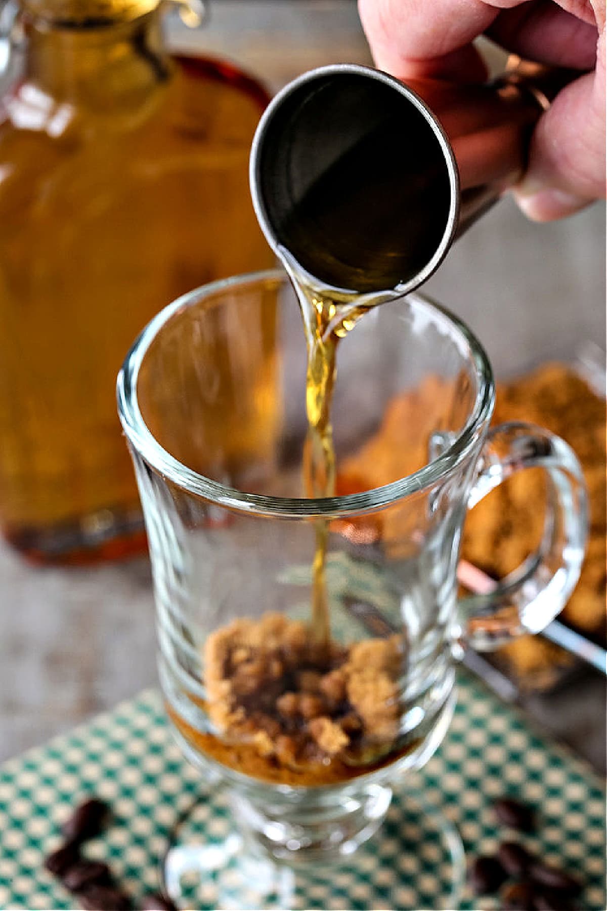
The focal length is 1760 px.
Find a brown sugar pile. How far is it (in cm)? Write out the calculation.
Location: (300, 701)
Edges: (206, 686), (398, 717)
Span in pixels = √((398 − 206)² + (717 − 686)²) = 194 px
Real span ≈ 4.1 cm
Distance = focal length × real span ÷ span in pixels = 1760 × 4.1 ÷ 194 = 37.2 cm
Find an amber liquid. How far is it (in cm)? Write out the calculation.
Location: (318, 419)
Edges: (321, 643), (324, 293)
Span in pixels = √((324 − 321)² + (643 − 293)²) = 350 px
Real span ≈ 7.2 cm
Distance = focal length × real span ÷ span in pixels = 1760 × 7.2 ÷ 350 = 36.2 cm
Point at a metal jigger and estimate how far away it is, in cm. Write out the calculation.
Location: (387, 170)
Edges: (258, 219), (575, 75)
Span in pixels = √((575 − 258)² + (219 − 75)²) = 348 px
Real span ≈ 6.7 cm
Distance = focal length × real span ÷ span in pixels = 1760 × 6.7 ÷ 348 = 33.9 cm
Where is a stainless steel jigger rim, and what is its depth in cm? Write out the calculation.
Location: (430, 123)
Edges: (285, 86), (436, 268)
Span in pixels = √((436 − 285)² + (268 − 86)²) = 236 px
Real span ≈ 4.3 cm
Distance = focal length × real span ÷ span in pixels = 1760 × 4.3 ÷ 236 = 32.1 cm
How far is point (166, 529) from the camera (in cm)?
36.0
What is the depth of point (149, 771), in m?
0.444
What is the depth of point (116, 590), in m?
0.495
